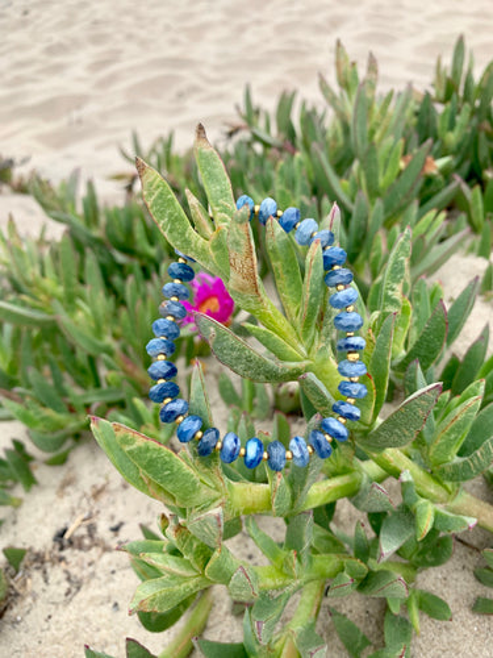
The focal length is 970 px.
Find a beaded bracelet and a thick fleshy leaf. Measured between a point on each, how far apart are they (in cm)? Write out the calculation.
Beaded bracelet: pixel (346, 366), depth ≈ 24.5 cm
Thick fleshy leaf: pixel (243, 354), depth ≈ 23.6 cm
Offset in the image plane ≈ 2.6 cm
Depth offset = 24.5 - 23.6 = 0.9 cm
Straight-line distance = sqrt(offset in the image plane^2 + depth offset^2) = sqrt(2.6^2 + 0.9^2) = 2.8 cm
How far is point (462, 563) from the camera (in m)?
0.306
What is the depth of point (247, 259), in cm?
22.8
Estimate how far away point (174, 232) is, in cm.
24.1
